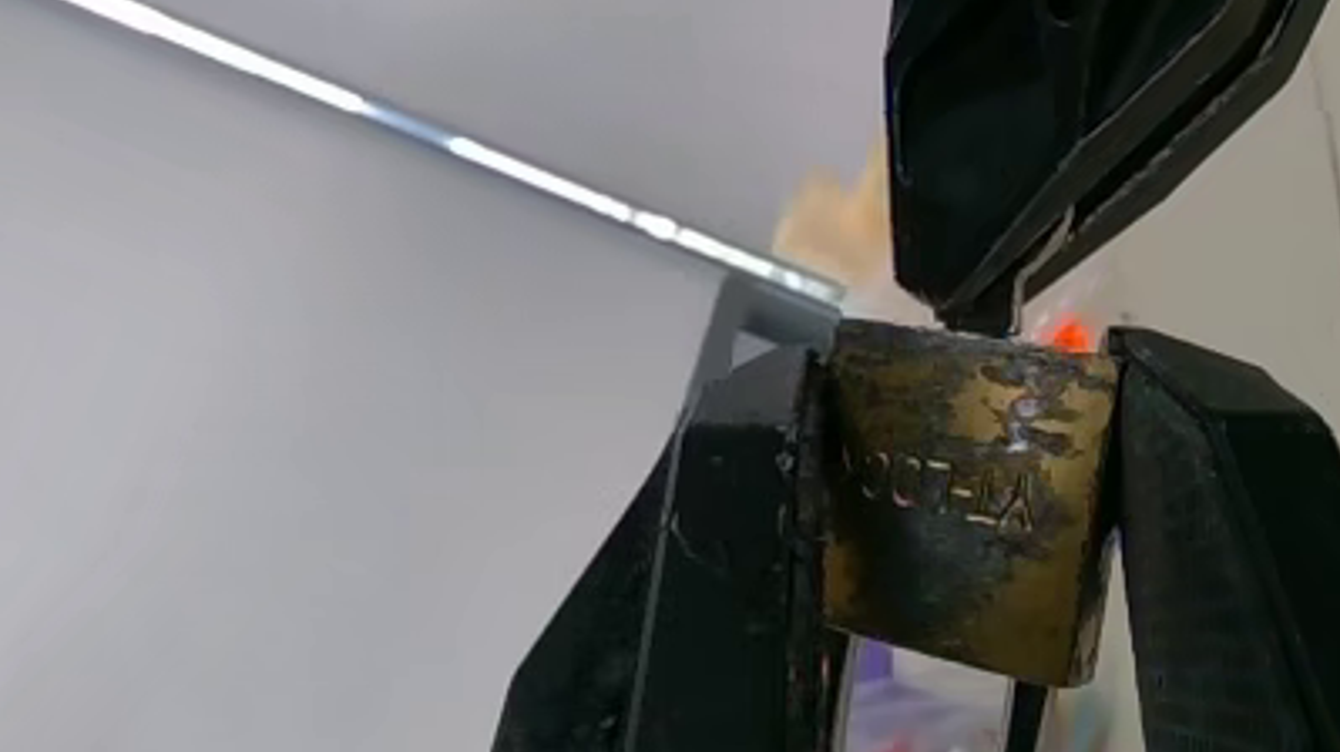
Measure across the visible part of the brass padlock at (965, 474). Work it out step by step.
True span ≈ 2.6 cm
Edges: (953, 664), (974, 336)
Apparent span = √((974 - 953)² + (664 - 336)²) = 329 px
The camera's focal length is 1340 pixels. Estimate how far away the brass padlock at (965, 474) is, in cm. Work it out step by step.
Distance = focal length × true span / apparent span = 1340 × 2.6 / 329 = 10.6 cm
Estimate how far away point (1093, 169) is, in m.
0.101
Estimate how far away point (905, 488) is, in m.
0.101
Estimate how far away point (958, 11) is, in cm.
9.9
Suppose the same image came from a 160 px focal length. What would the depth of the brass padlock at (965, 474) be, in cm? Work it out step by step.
Distance = focal length × true span / apparent span = 160 × 2.6 / 329 = 1.3 cm
